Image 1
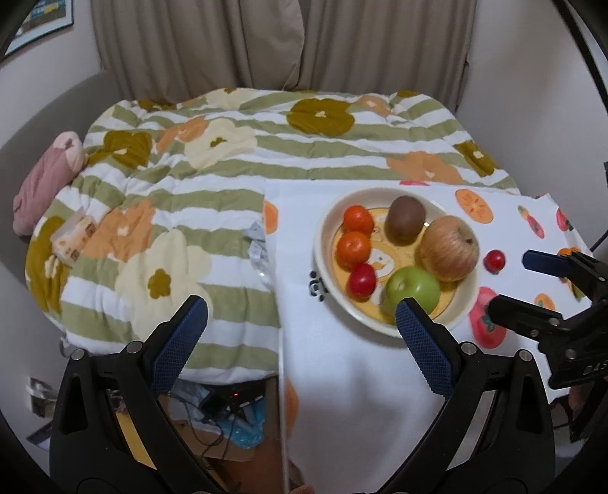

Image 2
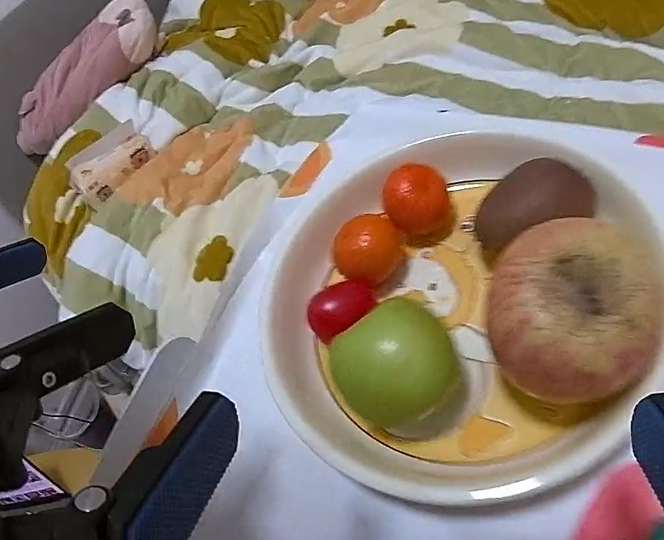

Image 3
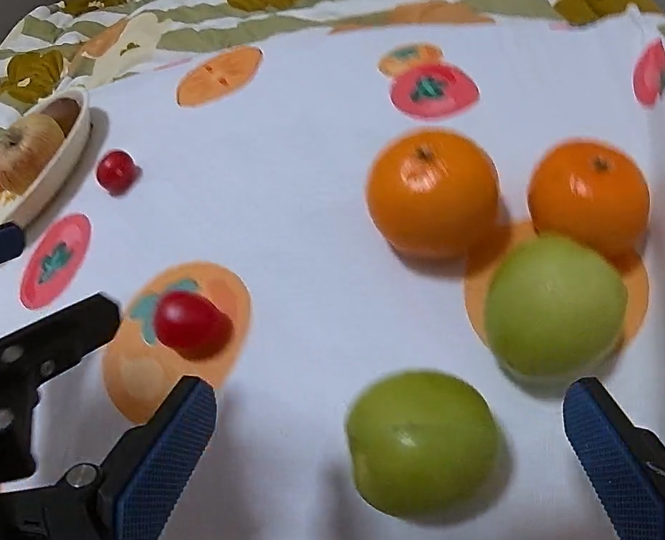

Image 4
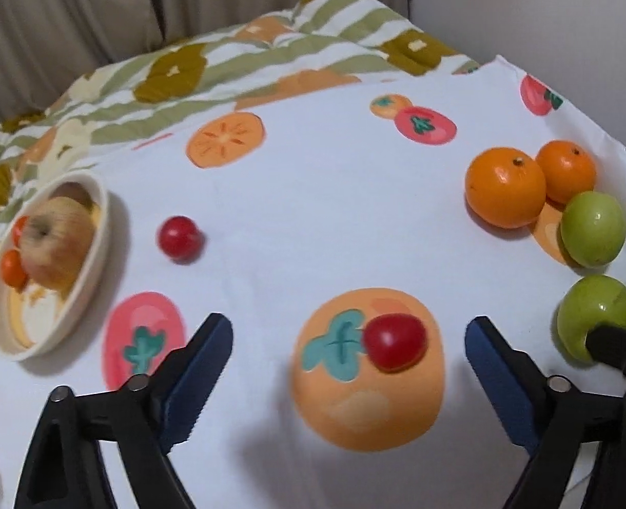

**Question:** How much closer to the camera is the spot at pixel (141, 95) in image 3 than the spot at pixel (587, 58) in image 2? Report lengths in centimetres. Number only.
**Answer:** 19.0

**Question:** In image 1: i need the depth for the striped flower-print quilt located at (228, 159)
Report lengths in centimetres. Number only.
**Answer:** 67.7

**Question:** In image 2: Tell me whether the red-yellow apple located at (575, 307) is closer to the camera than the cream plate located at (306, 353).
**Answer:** Yes

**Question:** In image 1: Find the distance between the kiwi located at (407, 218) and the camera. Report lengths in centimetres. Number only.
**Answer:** 25.2

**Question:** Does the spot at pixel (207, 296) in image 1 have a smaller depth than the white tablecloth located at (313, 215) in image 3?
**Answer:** No

